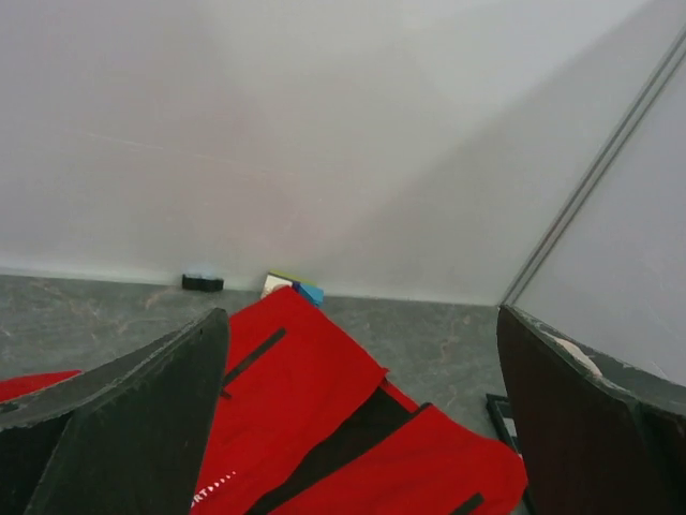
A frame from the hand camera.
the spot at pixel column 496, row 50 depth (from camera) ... 78 cm
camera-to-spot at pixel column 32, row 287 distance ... 72 cm
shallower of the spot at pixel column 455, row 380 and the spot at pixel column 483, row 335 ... The spot at pixel column 455, row 380
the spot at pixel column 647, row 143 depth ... 90 cm
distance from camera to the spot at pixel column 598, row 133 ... 95 cm
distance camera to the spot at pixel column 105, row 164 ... 70 cm
